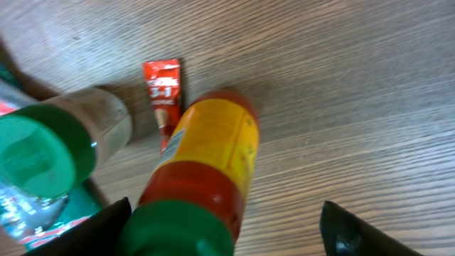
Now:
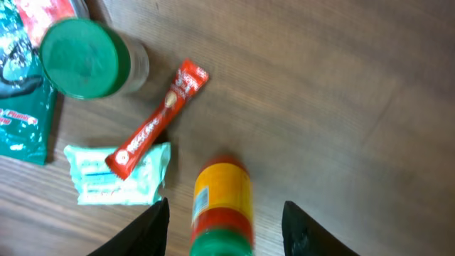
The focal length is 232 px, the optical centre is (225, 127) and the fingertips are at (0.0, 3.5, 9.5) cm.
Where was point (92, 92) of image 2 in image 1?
[67, 180]
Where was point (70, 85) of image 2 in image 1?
[48, 188]
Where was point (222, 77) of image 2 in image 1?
[194, 48]
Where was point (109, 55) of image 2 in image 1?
[45, 139]
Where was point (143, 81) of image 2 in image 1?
[128, 118]
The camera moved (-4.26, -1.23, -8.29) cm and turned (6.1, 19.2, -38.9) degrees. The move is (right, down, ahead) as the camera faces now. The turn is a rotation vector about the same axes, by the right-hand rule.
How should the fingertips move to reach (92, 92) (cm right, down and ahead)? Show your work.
Same point in image 1: (67, 180)
Lens distortion: small
With the camera's turn undone = (67, 180) rotated by (-6.1, -19.2, 38.9) degrees = (-91, 41)
Parallax in x = -91 - 92 = -183 px
Pixels from centre = -91 - 225 = -316 px
Depth = (focal length * move right - pixels from centre * move ahead) / parallax = (232 * (-4.26) - (-316) * (-8.29)) / (-183) = (-988.32 - 2619.64) / (-183) = -3607.96 / (-183) = 19.7 cm
Right of the camera = (x - centre x) * depth / focal length = (92 - 225) * 19.7 / 232 = -11.3 cm
Down from the camera = (y - centre y) * depth / focal length = (92 - 127) * 19.7 / 232 = -3.0 cm
Offset = (right, down, depth) - fingertips = (-11.3, -3.0, 19.7) - (0.0, 3.5, 9.5) = (-11.3, -6.5, 10.2) cm
Between the fingers? no
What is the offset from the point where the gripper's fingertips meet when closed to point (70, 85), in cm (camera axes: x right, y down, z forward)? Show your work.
Same point in image 1: (48, 188)
Lens distortion: small
With the camera's turn undone = (48, 188) rotated by (-6.1, -19.2, 38.9) degrees = (-132, 28)
Parallax in x = -132 - 70 = -202 px
Pixels from centre = -132 - 225 = -357 px
Depth = (focal length * move right - pixels from centre * move ahead) / parallax = (232 * (-4.26) - (-357) * (-8.29)) / (-202) = (-988.32 - 2959.53) / (-202) = -3947.85 / (-202) = 19.5 cm
Right of the camera ~ -13.2 cm
Down from the camera ~ -3.6 cm
Offset = (right, down, depth) - fingertips = (-13.2, -3.6, 19.5) - (0.0, 3.5, 9.5) = (-13.2, -7.1, 10.0) cm
Between the fingers? no
